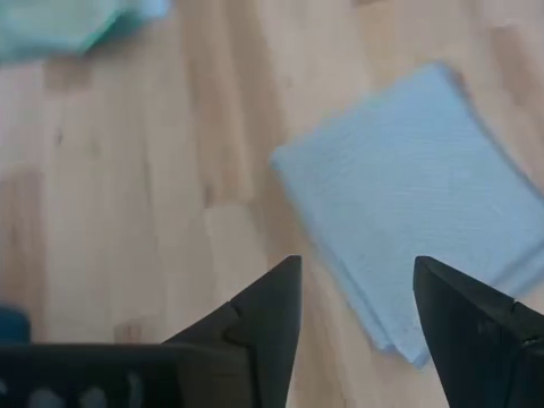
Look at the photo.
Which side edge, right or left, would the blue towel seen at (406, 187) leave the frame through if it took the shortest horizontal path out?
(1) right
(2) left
(1) right
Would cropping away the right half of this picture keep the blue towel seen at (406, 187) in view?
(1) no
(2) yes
(1) no
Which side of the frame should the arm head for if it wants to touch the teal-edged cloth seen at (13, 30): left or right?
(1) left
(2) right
(1) left
